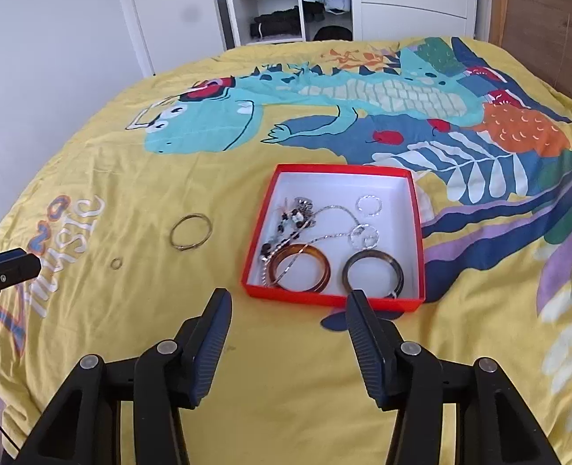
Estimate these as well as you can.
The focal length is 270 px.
the spot at 109,95 further from lens than the spot at 121,134
1) No
2) Yes
Answer: 2
what is distance of the spot at 495,132 to the camera
1) 17.5 inches
2) 8.5 inches
Answer: 1
Estimate how far from the lens the spot at 458,218 is.
1) 13.4 inches
2) 8.9 inches
Answer: 1
Estimate depth: the spot at 467,217.
1) 39.7 inches
2) 13.3 inches
3) 7.7 inches
4) 23.0 inches
Answer: 2
is the camera less than 60 inches away from the spot at 303,65
1) No
2) Yes
Answer: 2
Length of the straight line joining the spot at 458,218 and the spot at 109,95?
1) 43.1 inches
2) 94.0 inches
3) 205.0 inches
Answer: 2
How far does the spot at 299,148 lie from the point of view of this shot?
1) 19.3 inches
2) 10.0 inches
Answer: 1
